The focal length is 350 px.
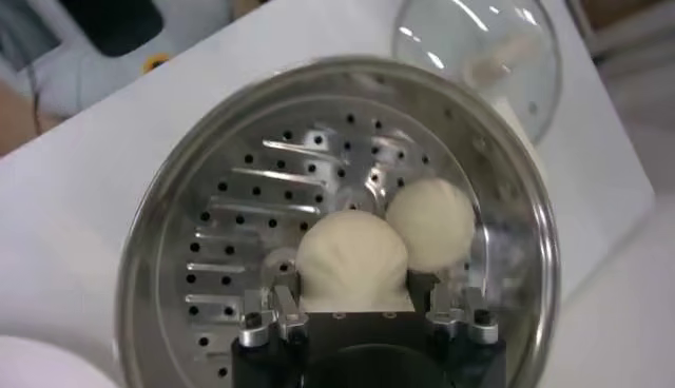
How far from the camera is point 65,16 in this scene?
0.76m

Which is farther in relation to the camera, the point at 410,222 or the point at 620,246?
the point at 620,246

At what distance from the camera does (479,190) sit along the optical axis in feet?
1.03

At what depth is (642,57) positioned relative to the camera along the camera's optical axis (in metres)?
1.09

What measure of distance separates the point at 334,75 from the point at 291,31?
0.25 meters

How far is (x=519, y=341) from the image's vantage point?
27.7cm

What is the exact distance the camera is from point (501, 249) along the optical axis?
1.007 feet

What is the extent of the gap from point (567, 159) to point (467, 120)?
0.39 metres

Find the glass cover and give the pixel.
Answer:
[480, 42]

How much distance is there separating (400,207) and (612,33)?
1.35 metres

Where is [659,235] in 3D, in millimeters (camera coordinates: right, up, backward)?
(510, -56, -549)

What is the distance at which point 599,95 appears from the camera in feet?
1.86

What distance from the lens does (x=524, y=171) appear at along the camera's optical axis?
0.840 feet

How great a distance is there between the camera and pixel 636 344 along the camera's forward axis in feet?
1.40

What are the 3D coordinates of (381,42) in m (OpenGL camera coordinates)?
(0.055, 0.211, -0.462)

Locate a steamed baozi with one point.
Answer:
[353,258]

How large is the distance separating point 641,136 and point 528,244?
808 mm

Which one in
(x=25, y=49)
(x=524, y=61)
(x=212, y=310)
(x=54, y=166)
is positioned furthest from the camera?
(x=25, y=49)
